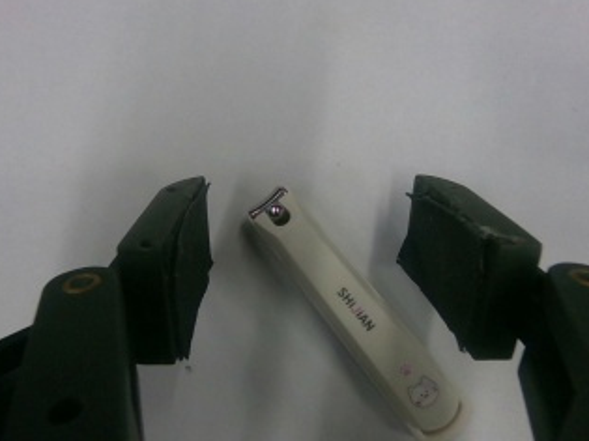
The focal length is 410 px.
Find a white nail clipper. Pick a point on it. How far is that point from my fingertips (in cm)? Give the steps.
Where the fingertips would meet: at (311, 247), depth ≈ 11.2 cm
White nail clipper: at (391, 355), depth ≈ 9.1 cm
Forward = object depth − fingertip depth = 9.1 − 11.2 = -2.1 cm
Right of the fingertips ≈ 1.6 cm
Down from the fingertips ≈ 2.3 cm
Distance = √(forward² + right² + down²) = √((-2.1)² + 1.6² + 2.3²) = 3.5 cm
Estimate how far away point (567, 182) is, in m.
0.106
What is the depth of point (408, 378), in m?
0.091
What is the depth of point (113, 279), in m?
0.066
